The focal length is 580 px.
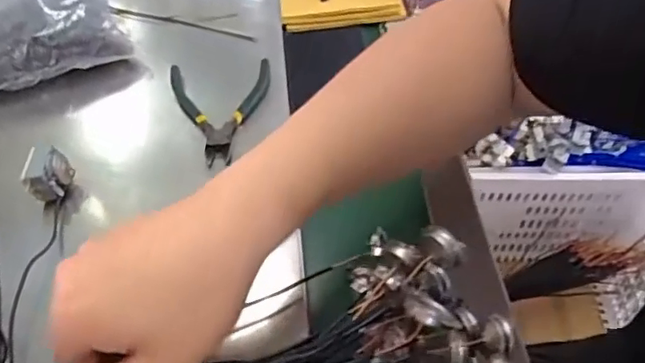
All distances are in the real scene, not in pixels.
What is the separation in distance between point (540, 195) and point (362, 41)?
666mm

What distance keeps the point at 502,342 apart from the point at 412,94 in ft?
0.515

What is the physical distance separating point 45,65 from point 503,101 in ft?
1.342

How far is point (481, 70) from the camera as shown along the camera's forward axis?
1.205ft

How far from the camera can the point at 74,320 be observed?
25.7 centimetres

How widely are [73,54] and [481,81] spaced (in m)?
0.376

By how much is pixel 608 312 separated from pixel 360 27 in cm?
98.6

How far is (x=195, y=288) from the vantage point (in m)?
0.274

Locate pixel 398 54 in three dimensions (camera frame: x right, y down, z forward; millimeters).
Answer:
(46, -78, 369)

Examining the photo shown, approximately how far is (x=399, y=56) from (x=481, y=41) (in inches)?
1.96

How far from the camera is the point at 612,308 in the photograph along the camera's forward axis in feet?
4.177

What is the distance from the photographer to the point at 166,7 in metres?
0.711

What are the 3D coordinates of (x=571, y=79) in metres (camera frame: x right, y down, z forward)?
(0.144, -0.059, 0.350)

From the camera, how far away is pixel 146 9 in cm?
70.7

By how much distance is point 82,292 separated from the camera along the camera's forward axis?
0.264 meters

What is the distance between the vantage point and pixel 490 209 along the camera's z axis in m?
1.190

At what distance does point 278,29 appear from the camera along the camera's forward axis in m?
0.613

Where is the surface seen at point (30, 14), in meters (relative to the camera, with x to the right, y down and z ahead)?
(-0.268, -0.152, 0.523)
